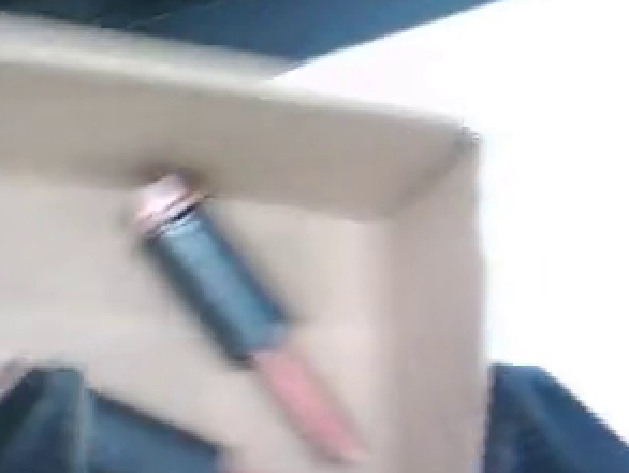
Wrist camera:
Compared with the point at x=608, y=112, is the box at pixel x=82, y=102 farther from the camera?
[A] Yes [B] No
B
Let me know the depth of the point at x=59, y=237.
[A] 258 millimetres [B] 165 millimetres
A
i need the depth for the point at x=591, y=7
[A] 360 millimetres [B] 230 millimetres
A
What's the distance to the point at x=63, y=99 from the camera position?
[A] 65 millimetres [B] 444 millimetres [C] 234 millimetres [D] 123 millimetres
C
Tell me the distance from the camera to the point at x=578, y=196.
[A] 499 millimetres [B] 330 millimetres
B
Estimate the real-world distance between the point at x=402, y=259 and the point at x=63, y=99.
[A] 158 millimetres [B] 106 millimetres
B
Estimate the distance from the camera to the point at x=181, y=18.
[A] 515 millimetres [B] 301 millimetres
B
